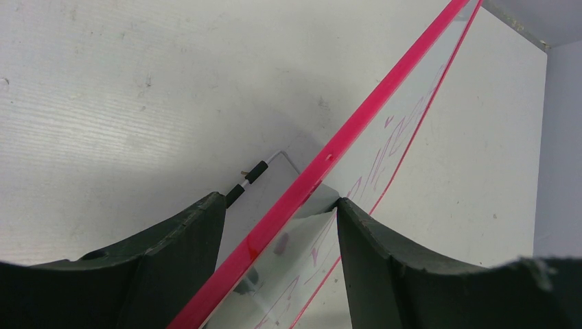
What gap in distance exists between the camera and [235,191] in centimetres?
30.7

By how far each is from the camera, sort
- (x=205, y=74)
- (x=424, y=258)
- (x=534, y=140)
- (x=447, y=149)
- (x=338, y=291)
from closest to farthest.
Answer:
1. (x=424, y=258)
2. (x=205, y=74)
3. (x=338, y=291)
4. (x=447, y=149)
5. (x=534, y=140)

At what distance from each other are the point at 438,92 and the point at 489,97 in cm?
16.1

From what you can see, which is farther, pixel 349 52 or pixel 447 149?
pixel 447 149

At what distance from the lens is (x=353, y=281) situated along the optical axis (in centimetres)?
11.2

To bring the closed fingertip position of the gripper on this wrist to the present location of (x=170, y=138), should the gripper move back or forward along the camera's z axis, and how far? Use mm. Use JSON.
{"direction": "forward", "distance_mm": 127}

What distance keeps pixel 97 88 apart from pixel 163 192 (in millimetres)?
103

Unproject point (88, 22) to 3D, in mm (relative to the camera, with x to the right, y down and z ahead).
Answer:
(-166, -121, 243)

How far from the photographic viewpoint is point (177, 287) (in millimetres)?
93

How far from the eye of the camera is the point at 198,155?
290mm

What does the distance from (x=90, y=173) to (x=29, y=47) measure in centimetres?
10.4

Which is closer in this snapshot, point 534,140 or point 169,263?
point 169,263

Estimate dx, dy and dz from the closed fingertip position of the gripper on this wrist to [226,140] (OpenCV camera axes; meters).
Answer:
(-0.059, -0.046, 0.154)

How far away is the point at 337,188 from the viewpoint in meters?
0.136

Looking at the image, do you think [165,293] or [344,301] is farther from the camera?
[344,301]

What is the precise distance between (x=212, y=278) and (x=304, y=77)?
0.301 meters

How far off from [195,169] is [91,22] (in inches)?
5.87

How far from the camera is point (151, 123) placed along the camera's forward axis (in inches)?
10.54

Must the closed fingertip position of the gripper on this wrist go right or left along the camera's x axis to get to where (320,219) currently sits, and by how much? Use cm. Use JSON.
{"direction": "right", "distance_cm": 2.0}

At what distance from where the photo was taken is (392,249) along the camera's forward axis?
82mm

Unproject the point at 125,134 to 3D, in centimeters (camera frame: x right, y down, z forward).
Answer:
(-14.3, -2.9, 25.7)

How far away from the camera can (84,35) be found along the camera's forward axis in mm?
241

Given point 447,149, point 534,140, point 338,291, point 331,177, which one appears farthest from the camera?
point 534,140

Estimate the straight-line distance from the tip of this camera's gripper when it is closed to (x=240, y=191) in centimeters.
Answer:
16.7

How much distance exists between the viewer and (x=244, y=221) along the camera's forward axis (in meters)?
0.314

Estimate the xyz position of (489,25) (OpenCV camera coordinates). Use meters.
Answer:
(0.385, -0.275, 0.563)

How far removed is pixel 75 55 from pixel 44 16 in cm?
3.3
